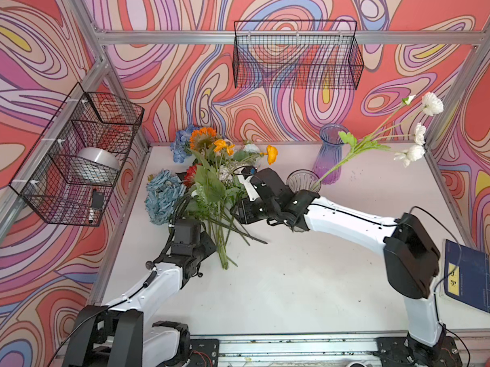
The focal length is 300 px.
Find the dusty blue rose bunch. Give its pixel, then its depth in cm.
(164, 191), 91.1 cm
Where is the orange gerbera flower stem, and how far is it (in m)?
(199, 138), 0.994 m
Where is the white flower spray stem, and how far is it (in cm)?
(433, 105), 70.2 cm
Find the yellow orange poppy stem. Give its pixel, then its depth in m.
(271, 152), 1.051 m
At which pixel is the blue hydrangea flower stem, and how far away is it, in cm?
(180, 146), 112.6 cm
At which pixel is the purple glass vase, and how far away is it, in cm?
(330, 149), 97.4 cm
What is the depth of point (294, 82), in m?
1.090
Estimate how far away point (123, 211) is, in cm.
107.3
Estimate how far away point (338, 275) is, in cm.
89.2
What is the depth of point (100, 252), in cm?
95.5
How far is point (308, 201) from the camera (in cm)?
64.4
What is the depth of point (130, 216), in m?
1.009
